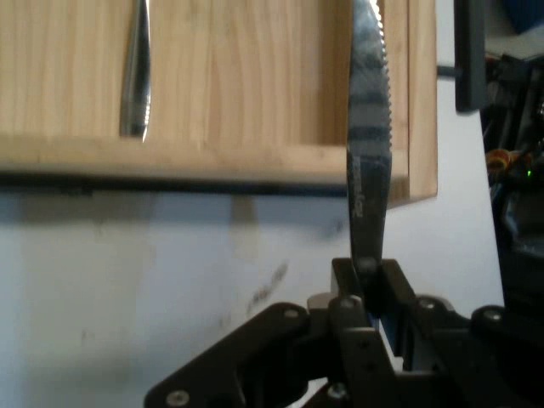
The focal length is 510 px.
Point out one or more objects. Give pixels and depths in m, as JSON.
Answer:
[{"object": "knife", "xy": [367, 127], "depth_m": 0.172}, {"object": "drawer wall", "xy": [213, 162], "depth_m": 0.280}]

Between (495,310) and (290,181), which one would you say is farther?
(290,181)

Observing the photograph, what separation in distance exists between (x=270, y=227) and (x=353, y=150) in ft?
0.700

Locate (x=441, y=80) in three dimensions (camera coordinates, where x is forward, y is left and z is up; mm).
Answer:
(405, -132, 96)

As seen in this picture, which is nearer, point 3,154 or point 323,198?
point 3,154

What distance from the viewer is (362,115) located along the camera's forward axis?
17.2cm

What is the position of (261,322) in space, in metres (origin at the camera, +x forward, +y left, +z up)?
(0.131, 0.003, -0.031)

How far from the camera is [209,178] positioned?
0.301 m

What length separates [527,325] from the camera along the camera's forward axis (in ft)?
0.431

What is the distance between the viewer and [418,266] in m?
0.392

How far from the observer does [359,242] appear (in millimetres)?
177

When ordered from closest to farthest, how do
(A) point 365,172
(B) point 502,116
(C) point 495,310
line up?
(C) point 495,310
(A) point 365,172
(B) point 502,116

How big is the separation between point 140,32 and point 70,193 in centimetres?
12.7

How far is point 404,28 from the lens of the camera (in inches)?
11.95

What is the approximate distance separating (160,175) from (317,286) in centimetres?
15.3

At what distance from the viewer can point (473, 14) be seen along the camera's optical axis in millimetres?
360

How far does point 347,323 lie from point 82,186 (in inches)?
10.65

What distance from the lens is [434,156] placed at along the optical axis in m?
0.298
